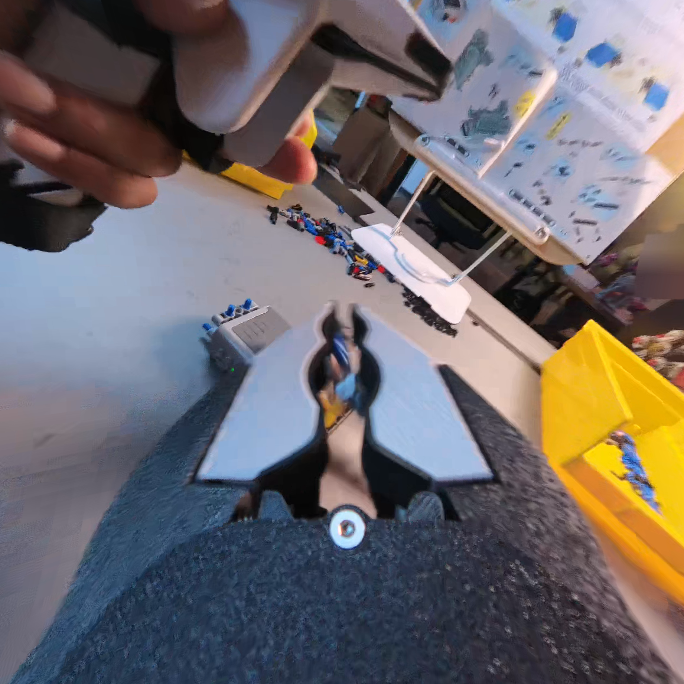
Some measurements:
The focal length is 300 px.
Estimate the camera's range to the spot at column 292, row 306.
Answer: 30.2 cm.
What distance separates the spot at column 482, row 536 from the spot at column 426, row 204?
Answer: 222.3 cm.
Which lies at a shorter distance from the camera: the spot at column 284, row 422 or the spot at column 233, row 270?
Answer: The spot at column 284, row 422.
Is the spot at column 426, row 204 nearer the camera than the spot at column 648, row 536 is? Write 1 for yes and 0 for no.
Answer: 0
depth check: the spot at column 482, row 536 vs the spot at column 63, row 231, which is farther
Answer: The spot at column 63, row 231.
